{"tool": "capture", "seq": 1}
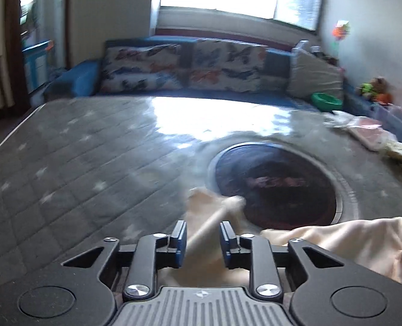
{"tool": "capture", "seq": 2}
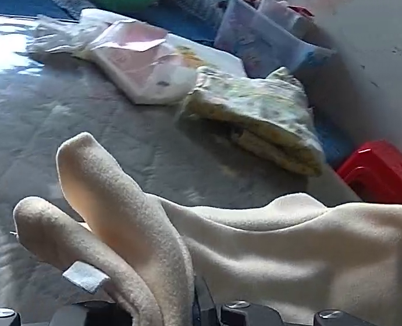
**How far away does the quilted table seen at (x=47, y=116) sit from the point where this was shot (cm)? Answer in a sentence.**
From the lens, the quilted table seen at (x=47, y=116) is about 39.5 centimeters away.

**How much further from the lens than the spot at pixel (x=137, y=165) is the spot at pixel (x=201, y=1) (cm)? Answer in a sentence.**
Taking the spot at pixel (x=137, y=165) as the reference, the spot at pixel (x=201, y=1) is farther away by 145.5 centimeters.

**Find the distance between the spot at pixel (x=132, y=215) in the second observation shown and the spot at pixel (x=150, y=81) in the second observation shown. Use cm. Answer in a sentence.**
The distance separating the spot at pixel (x=132, y=215) in the second observation shown and the spot at pixel (x=150, y=81) in the second observation shown is roughly 36.0 centimeters.

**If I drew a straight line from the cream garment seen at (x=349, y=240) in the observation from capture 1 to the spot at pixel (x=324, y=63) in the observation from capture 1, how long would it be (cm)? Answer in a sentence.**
The distance separating the cream garment seen at (x=349, y=240) in the observation from capture 1 and the spot at pixel (x=324, y=63) in the observation from capture 1 is roughly 208.3 centimeters.

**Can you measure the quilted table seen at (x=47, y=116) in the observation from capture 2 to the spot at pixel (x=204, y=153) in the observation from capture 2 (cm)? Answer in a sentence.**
As the crow flies, the quilted table seen at (x=47, y=116) in the observation from capture 2 to the spot at pixel (x=204, y=153) in the observation from capture 2 is 17.3 centimeters.

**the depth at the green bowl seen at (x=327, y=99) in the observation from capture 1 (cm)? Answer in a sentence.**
The depth of the green bowl seen at (x=327, y=99) in the observation from capture 1 is 168.3 centimeters.

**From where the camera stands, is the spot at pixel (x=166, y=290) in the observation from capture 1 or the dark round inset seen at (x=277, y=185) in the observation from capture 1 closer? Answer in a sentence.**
Of the spot at pixel (x=166, y=290) in the observation from capture 1 and the dark round inset seen at (x=277, y=185) in the observation from capture 1, the one in front from the camera's view is the spot at pixel (x=166, y=290) in the observation from capture 1.

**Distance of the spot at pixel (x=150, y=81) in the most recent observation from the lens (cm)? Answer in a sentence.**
The spot at pixel (x=150, y=81) in the most recent observation sits 46.9 centimeters from the camera.

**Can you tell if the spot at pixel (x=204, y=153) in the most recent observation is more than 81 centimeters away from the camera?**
No.

